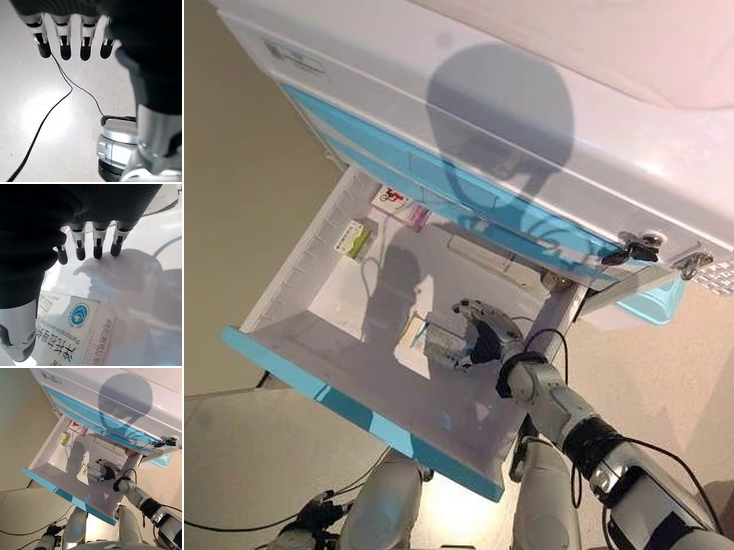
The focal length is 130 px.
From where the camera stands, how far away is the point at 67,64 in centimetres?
63.2

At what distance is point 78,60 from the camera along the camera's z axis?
632mm

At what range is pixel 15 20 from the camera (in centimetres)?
70.8

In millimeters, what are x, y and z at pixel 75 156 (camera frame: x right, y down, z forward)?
(-61, 260, 513)

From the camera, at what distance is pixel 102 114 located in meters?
0.55

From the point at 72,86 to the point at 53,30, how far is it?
31.5 centimetres

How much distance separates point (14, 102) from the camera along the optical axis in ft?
1.93

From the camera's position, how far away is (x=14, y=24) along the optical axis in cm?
70.2

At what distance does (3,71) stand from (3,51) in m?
0.11

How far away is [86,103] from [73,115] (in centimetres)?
7.7

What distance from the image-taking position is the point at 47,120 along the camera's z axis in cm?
55.9

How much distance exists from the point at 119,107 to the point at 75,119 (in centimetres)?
18.6

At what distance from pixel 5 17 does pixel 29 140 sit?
2.144 ft

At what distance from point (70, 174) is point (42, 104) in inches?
12.13

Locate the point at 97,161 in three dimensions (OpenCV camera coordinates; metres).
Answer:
(0.026, 0.271, 0.504)

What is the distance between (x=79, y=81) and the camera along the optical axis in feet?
1.98

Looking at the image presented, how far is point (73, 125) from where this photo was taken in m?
0.55

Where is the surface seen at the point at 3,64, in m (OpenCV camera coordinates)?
(-0.432, -0.132, 0.645)
